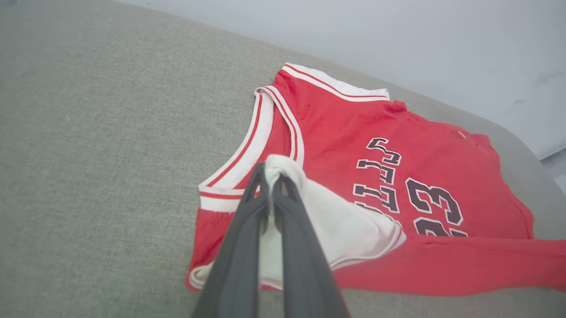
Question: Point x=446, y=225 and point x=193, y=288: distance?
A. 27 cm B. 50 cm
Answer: A

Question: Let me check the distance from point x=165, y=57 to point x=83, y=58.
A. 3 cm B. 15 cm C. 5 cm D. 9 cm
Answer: D

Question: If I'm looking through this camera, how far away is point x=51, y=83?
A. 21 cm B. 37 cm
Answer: A

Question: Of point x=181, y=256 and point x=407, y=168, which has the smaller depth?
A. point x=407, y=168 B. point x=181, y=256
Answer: B

